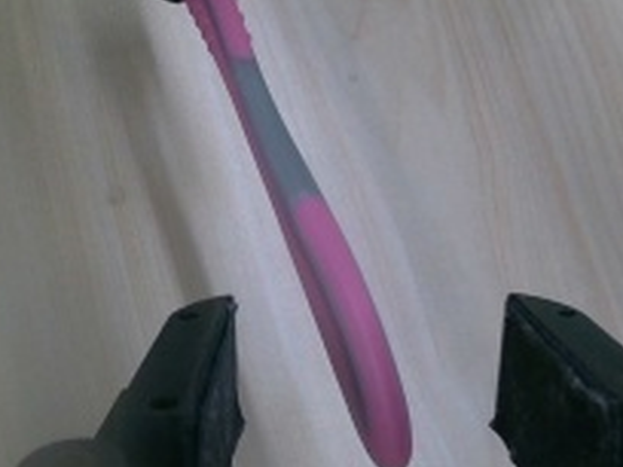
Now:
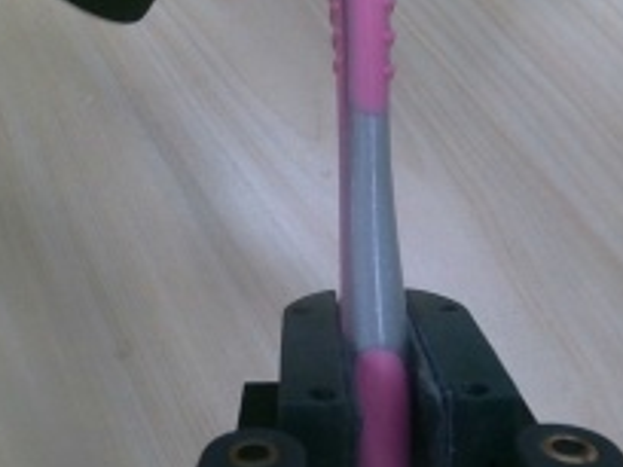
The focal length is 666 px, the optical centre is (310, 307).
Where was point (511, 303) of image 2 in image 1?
[483, 258]
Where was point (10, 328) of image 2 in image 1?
[4, 139]
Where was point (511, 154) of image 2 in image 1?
[528, 115]
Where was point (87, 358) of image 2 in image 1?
[78, 194]
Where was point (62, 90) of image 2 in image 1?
out of view
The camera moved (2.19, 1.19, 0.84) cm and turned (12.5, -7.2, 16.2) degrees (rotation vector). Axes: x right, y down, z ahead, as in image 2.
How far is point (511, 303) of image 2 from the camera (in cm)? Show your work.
Same point in image 1: (483, 258)
Lens distortion: small
Corrected for the turn = (483, 258) rotated by (-12.5, 7.2, -16.2) degrees = (574, 343)
Disparity in x = 574 − 511 = 63 px
Pixels from centre = 574 − 310 = 264 px
Depth = (focal length × move right − pixels from centre × move ahead) / disparity = (666 × 2.19 − 264 × 0.84) / 63 = (1458.54 − 221.76) / 63 = 1236.78 / 63 = 19.6 cm
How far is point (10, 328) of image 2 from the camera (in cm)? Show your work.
Same point in image 1: (4, 139)
Lens distortion: small
Corrected for the turn = (4, 139) rotated by (-12.5, 7.2, -16.2) degrees = (91, 364)
Disparity in x = 91 − 10 = 81 px
Pixels from centre = 91 − 310 = -219 px
Depth = (focal length × move right − pixels from centre × move ahead) / disparity = (666 × 2.19 − (-219) × 0.84) / 81 = (1458.54 − (-183.96)) / 81 = 1642.5 / 81 = 20.3 cm
